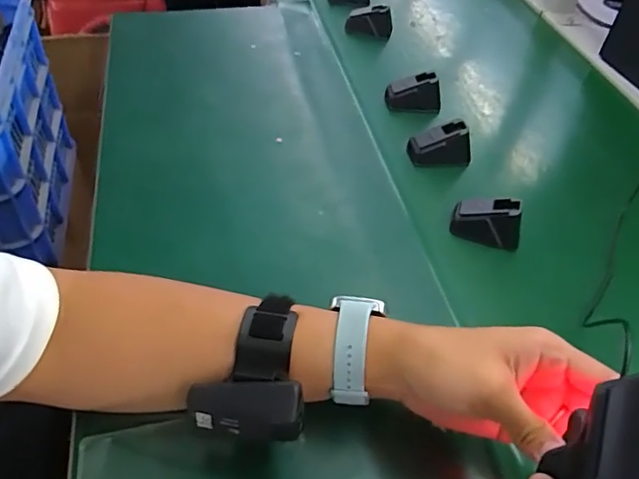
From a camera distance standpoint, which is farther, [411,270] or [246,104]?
[246,104]

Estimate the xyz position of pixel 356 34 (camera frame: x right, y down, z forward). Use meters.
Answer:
(0.057, -0.311, 0.833)

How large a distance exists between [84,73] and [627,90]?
99.3 centimetres

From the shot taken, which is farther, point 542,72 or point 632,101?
point 542,72

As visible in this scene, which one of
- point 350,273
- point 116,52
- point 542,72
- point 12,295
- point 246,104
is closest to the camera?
point 12,295

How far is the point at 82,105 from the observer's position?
1.163 meters

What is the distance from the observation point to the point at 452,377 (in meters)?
0.309

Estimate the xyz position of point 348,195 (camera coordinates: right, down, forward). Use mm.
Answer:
(30, -45, 566)

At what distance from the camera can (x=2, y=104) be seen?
2.395ft

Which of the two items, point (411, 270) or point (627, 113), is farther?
point (627, 113)

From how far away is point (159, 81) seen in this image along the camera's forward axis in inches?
28.61

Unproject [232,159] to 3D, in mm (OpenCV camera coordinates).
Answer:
(-94, -87, 608)

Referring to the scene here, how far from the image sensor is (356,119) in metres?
0.661

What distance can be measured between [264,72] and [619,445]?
0.631m

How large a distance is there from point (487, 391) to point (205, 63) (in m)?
0.620

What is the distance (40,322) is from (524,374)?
11.49 inches

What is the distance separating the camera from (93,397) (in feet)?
1.210

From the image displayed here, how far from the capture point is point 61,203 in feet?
3.276

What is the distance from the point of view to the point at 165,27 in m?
0.813

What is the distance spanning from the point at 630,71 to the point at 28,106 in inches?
35.62

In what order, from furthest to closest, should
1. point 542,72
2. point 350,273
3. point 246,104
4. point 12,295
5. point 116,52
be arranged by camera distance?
1. point 542,72
2. point 116,52
3. point 246,104
4. point 350,273
5. point 12,295

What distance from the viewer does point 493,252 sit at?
0.560 meters

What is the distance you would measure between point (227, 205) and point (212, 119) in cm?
17.4
